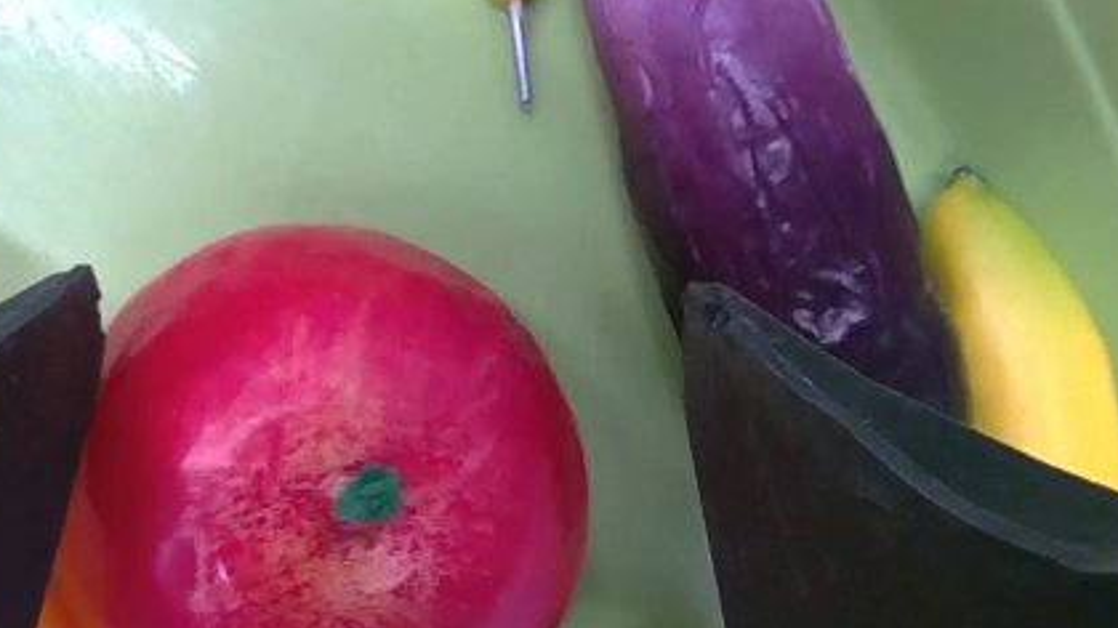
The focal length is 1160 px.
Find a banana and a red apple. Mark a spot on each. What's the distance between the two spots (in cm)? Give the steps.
Banana: pixel (1039, 363), depth ≈ 19.5 cm
Red apple: pixel (326, 557), depth ≈ 13.2 cm
Offset across the image ≈ 11.6 cm
Depth offset = 19.5 - 13.2 = 6.3 cm
Total distance = sqrt(offset across the image^2 + depth offset^2) = sqrt(11.6^2 + 6.3^2) = 13.2 cm
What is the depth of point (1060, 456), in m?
0.194
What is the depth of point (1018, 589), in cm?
6.3
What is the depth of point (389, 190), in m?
0.208
